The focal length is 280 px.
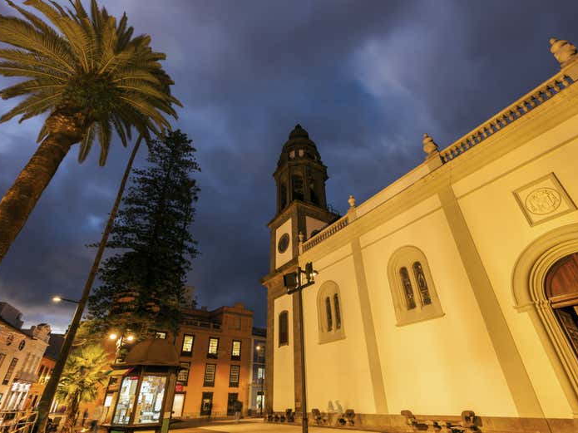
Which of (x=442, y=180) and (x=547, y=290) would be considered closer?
(x=547, y=290)

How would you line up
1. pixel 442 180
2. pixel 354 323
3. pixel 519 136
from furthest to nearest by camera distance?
pixel 354 323, pixel 442 180, pixel 519 136

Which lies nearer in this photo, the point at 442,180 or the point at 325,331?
the point at 442,180

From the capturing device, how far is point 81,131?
907 centimetres

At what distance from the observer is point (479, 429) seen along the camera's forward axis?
840 cm

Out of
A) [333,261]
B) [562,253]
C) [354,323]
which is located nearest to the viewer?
[562,253]

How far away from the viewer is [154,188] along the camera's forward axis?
1750 centimetres

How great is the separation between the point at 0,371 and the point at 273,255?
3153 cm

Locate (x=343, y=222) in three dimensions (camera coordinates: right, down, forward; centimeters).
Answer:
(329, 36, 1680)

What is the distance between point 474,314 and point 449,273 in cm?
161

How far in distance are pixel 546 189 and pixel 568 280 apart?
2.75m

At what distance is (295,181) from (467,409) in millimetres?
18296

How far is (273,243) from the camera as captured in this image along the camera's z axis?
902 inches

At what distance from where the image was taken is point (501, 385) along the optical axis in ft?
27.1

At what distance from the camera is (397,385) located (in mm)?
11029

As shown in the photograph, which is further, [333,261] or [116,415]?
[333,261]

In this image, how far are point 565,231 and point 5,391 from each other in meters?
47.5

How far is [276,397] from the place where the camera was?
17.3 meters

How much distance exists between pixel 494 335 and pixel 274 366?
1366 centimetres

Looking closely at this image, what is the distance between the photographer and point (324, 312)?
16.1 meters

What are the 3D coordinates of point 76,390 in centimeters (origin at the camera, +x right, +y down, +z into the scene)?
(-918, 753, 1181)

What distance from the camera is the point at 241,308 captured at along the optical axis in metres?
39.6

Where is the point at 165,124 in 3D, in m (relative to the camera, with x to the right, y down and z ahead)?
(-5.40, -4.04, 12.01)
